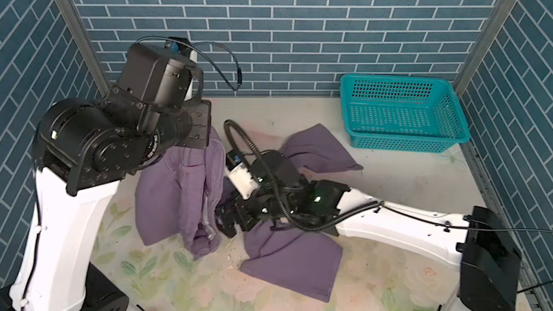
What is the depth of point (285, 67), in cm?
117.6
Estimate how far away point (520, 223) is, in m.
0.95
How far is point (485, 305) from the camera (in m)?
0.47
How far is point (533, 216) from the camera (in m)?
0.91
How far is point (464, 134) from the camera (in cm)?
101.5
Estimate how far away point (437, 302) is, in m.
0.83
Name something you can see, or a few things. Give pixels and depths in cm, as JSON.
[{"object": "teal plastic basket", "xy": [380, 113], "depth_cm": 118.9}]
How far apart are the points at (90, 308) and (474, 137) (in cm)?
116.8
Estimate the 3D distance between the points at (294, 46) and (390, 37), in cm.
29.1
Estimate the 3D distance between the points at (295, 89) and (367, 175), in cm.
38.8
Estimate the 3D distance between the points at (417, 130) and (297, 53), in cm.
45.9
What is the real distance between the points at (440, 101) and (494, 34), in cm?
24.3
